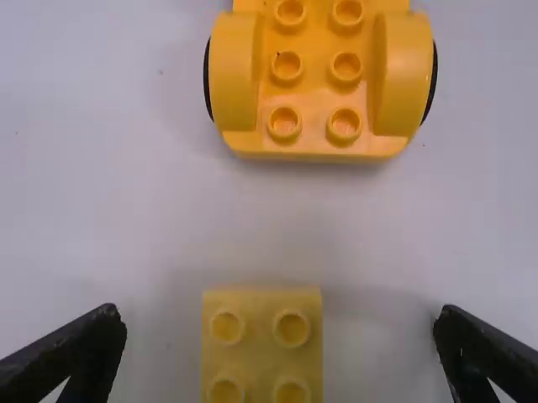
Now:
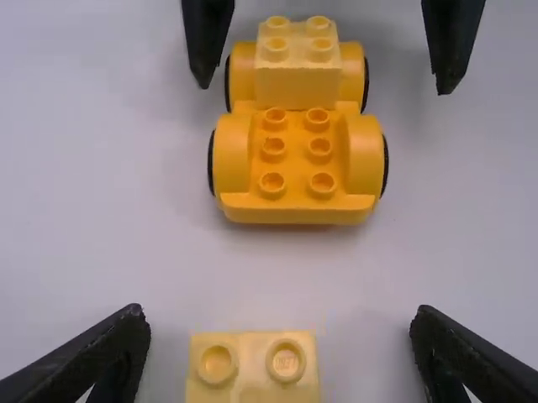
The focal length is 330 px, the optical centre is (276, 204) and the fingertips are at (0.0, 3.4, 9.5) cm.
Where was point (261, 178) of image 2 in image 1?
[269, 115]
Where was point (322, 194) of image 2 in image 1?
[344, 139]
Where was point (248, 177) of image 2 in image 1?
[254, 111]
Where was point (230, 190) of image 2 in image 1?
[233, 128]
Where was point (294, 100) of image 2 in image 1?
out of view
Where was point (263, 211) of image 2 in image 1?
[273, 154]
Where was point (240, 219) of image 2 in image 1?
[246, 156]
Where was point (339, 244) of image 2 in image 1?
[359, 183]
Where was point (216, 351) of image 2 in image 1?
[225, 316]
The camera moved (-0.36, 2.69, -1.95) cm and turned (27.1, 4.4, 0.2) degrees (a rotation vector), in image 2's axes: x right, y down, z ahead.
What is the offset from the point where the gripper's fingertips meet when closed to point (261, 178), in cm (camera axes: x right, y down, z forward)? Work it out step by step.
In image 1: (269, 115)
Lens distortion: small
Corrected for the turn = (269, 115) rotated by (-27.1, -4.4, -0.2) degrees = (243, 274)
Disparity in y = 274 - 178 = 96 px
Pixels from centre = 274 - 204 = 70 px
Depth = (focal length * move down - pixels from centre * move ahead) / disparity = (330 * 2.69 - 70 * (-1.95)) / 96 = (887.7 - (-136.5)) / 96 = 1024.2 / 96 = 10.7 cm
Right of the camera = (x - centre x) * depth / focal length = (261 - 276) * 10.7 / 330 = -0.5 cm
Down from the camera = (y - centre y) * depth / focal length = (178 - 204) * 10.7 / 330 = -0.8 cm
From the fingertips = (right, down, depth) - fingertips = (-0.5, -0.8, 10.7) - (0.0, 3.4, 9.5) = (-0.5, -4.2, 1.2) cm
Between the fingers? no
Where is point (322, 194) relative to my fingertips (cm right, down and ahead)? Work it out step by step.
In image 1: (344, 139)
Lens distortion: small
Corrected for the turn = (344, 139) rotated by (-27.1, -4.4, -0.2) degrees = (319, 298)
Disparity in y = 298 - 194 = 104 px
Pixels from centre = 298 - 204 = 94 px
Depth = (focal length * move down - pixels from centre * move ahead) / disparity = (330 * 2.69 - 94 * (-1.95)) / 104 = (887.7 - (-183.3)) / 104 = 1071 / 104 = 10.3 cm
Right of the camera = (x - centre x) * depth / focal length = (322 - 276) * 10.3 / 330 = 1.4 cm
Down from the camera = (y - centre y) * depth / focal length = (194 - 204) * 10.3 / 330 = -0.3 cm
From the fingertips = (right, down, depth) - fingertips = (1.4, -0.3, 10.3) - (0.0, 3.4, 9.5) = (1.4, -3.7, 0.8) cm
Between the fingers? no
